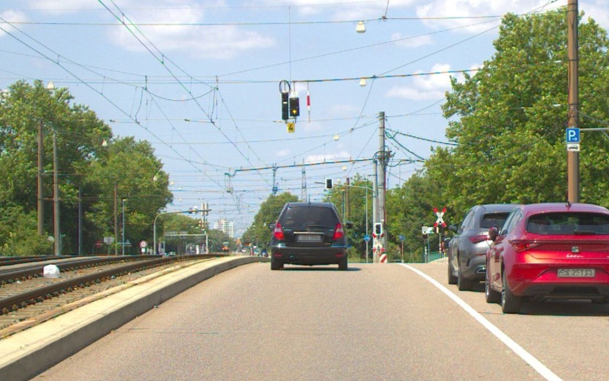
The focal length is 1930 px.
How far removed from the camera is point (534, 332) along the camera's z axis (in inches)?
859

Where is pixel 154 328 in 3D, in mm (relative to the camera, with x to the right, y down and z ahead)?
(-1698, 1550, 21935)

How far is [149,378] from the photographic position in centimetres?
1597

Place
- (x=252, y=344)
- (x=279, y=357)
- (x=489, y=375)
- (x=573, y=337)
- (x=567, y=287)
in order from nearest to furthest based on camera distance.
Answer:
1. (x=489, y=375)
2. (x=279, y=357)
3. (x=252, y=344)
4. (x=573, y=337)
5. (x=567, y=287)

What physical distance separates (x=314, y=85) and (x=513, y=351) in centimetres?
5819

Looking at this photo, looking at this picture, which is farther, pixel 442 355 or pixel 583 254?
pixel 583 254

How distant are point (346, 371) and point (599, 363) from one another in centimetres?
251

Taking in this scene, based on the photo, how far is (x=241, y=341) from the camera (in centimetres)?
2009

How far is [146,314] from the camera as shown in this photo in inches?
923

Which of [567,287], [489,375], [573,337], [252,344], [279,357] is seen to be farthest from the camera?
[567,287]

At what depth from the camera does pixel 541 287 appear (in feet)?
81.1

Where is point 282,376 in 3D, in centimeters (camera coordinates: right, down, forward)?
(-18, 155, 1618)

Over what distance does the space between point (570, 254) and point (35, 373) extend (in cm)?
1067

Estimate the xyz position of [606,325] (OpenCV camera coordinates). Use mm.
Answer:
(3620, 1606, 23063)

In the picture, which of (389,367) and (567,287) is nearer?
(389,367)

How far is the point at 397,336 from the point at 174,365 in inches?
177

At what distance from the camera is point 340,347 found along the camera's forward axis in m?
19.4

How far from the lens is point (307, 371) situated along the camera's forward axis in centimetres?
1687

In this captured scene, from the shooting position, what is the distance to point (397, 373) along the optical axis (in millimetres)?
16604

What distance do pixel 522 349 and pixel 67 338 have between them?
15.7ft

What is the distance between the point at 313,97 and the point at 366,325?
54.5 meters

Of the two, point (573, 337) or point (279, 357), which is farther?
point (573, 337)

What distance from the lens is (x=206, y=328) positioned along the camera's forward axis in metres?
22.0
